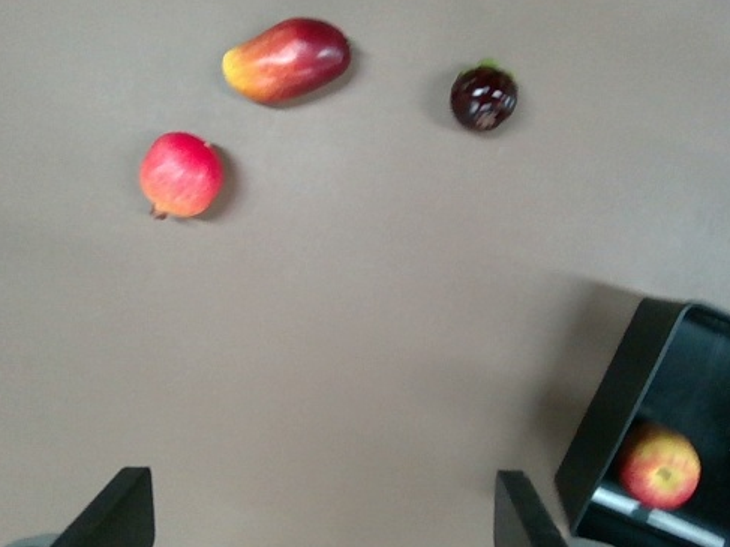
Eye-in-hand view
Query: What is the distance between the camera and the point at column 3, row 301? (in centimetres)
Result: Estimated at 63.1 cm.
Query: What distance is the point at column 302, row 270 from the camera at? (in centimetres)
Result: The point at column 302, row 270 sits about 60.2 cm away.
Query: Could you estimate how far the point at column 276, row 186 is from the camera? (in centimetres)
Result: Somewhere near 59.5 cm.
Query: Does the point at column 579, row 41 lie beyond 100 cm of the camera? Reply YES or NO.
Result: NO
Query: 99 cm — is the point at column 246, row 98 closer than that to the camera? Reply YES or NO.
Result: YES
